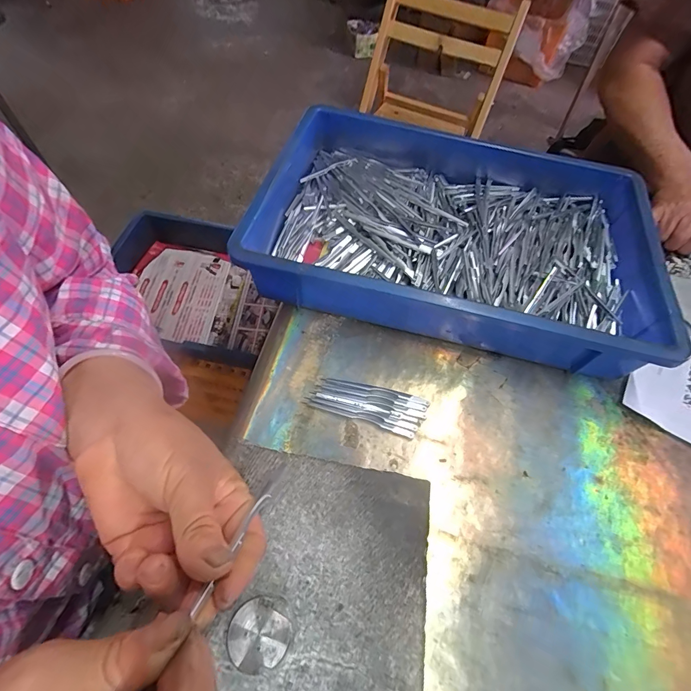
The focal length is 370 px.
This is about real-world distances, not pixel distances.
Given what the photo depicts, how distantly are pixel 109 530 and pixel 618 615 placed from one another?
1.192ft

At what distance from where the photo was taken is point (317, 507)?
0.26m

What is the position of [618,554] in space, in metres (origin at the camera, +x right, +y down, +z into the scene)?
(0.228, 0.174, 0.298)

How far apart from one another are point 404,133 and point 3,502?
52.8cm

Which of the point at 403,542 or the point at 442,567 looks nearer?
the point at 403,542

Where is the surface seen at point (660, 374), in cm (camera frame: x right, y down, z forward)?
(33.9, 3.2, 38.6)

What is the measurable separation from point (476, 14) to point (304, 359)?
3.578 feet

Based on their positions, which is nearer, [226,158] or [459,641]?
[459,641]

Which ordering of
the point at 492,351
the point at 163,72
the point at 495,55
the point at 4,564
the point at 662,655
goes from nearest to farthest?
1. the point at 4,564
2. the point at 662,655
3. the point at 492,351
4. the point at 495,55
5. the point at 163,72

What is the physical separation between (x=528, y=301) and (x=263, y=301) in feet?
1.66

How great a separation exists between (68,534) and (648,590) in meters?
0.43

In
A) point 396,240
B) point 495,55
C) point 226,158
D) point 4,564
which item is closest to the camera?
point 4,564

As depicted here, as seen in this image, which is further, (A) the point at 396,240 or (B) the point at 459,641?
(A) the point at 396,240

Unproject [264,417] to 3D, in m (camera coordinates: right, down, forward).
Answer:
(-0.076, 0.068, 0.348)

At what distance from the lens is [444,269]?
425 millimetres

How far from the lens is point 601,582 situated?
0.29 meters

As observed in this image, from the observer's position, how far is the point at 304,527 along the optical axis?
0.821 feet

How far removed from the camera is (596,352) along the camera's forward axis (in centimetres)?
32.9

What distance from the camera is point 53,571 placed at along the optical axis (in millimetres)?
234

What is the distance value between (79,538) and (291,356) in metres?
0.22

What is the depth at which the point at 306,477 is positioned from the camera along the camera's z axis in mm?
268

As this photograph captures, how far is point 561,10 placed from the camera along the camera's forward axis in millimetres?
1593

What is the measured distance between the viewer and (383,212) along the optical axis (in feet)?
1.50
